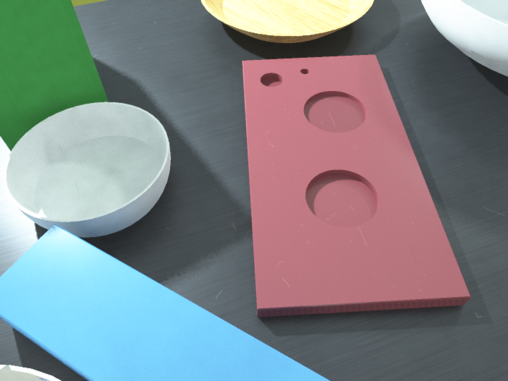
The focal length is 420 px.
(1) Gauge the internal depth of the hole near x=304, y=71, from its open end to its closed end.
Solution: 0.3 centimeters
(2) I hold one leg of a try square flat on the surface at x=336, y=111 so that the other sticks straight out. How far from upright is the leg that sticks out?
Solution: 0 degrees
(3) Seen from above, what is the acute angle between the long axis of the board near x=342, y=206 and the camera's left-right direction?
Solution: 87 degrees
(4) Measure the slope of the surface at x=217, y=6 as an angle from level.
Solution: 41 degrees
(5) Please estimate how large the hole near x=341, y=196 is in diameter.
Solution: 4.6 centimeters
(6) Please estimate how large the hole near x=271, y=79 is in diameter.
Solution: 1.8 centimeters
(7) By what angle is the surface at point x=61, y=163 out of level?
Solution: 0 degrees
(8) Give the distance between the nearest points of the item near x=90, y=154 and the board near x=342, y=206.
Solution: 5.2 centimeters
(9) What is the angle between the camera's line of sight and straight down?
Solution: 38 degrees
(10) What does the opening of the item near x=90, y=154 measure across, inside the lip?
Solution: 9.9 centimeters
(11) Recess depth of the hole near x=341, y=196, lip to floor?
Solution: 0.6 centimeters
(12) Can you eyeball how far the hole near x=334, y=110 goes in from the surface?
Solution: 0.4 centimeters
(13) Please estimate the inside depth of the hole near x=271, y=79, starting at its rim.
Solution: 0.6 centimeters
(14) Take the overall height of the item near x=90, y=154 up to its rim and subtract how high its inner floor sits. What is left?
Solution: 2.6 centimeters
